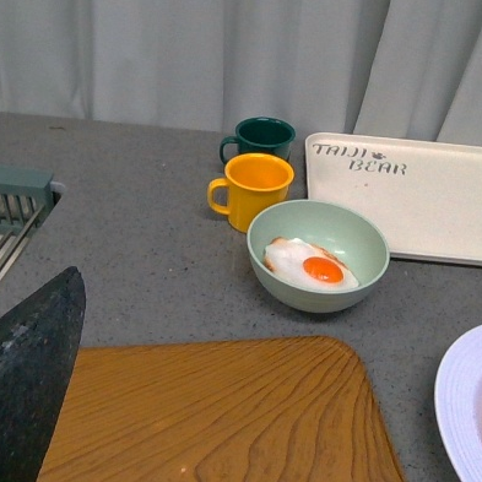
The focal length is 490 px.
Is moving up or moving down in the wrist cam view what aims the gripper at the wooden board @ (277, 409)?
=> It's down.
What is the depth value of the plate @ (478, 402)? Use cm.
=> Close to 37.0 cm.
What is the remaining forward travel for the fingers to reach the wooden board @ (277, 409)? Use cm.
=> The wooden board @ (277, 409): 15.9 cm.
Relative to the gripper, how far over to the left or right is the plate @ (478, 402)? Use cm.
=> 17.2 cm right to line up with the plate @ (478, 402).
